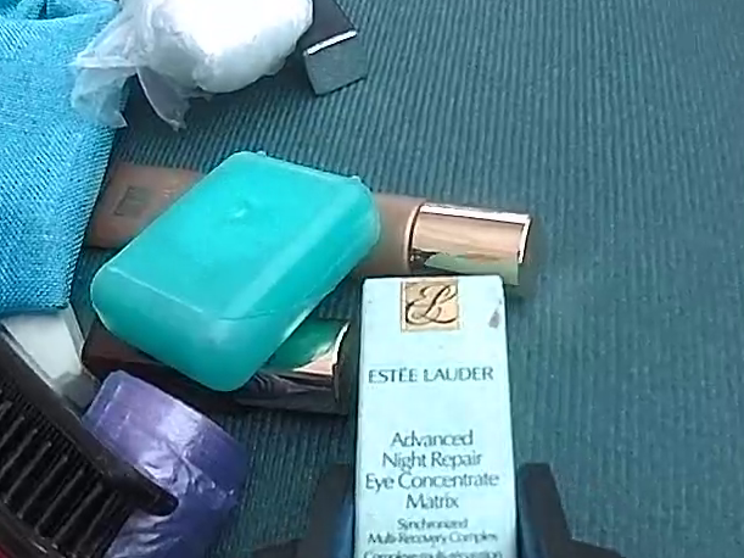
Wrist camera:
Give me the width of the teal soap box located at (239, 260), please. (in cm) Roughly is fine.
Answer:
Approx. 5 centimeters
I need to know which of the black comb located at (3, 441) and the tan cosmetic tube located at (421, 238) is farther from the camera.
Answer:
The tan cosmetic tube
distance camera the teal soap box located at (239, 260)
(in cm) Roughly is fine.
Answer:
Approx. 13 centimeters
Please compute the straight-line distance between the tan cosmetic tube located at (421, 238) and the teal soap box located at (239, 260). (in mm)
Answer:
Approx. 39 millimeters
